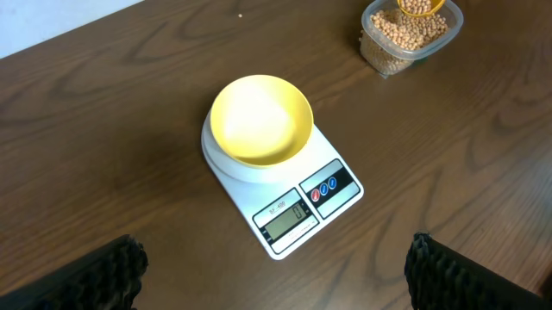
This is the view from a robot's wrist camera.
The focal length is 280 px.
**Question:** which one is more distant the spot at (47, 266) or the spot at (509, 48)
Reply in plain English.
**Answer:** The spot at (509, 48) is more distant.

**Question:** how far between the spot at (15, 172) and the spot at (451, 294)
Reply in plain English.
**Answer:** About 0.474 m apart.

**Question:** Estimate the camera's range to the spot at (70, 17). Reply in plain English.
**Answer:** That's 0.432 m.

